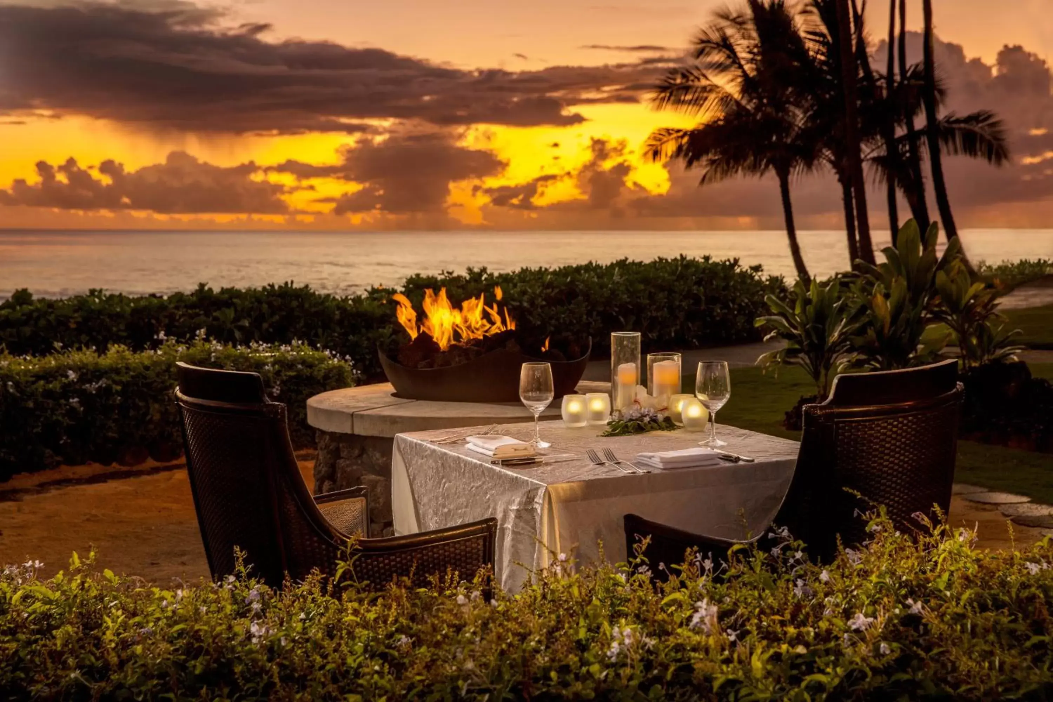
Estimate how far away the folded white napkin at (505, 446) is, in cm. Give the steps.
Edge pixels: (466, 446), (534, 447)
Real span ≈ 23.7 cm
Span in the image = √((534 - 466)² + (447 - 446)²) = 68 px
Focal length ≈ 1080 px
Depth = focal length · real span / span in the image = 1080 · 23.7 / 68 = 376.4 cm
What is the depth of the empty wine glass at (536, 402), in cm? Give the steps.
Edge pixels: (536, 362), (536, 448)
Real span ≈ 31.1 cm
Span in the image = 448 - 362 = 86 px
Depth = focal length · real span / span in the image = 1080 · 31.1 / 86 = 390.6 cm
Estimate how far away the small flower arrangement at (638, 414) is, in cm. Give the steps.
Edge pixels: (606, 425), (676, 425)
Real span ≈ 27.5 cm
Span in the image = 676 - 606 = 70 px
Depth = focal length · real span / span in the image = 1080 · 27.5 / 70 = 424.3 cm
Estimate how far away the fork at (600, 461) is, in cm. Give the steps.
Edge pixels: (589, 448), (633, 473)
Real span ≈ 17.4 cm
Span in the image = √((633 - 589)² + (473 - 448)²) = 51 px
Depth = focal length · real span / span in the image = 1080 · 17.4 / 51 = 368.5 cm
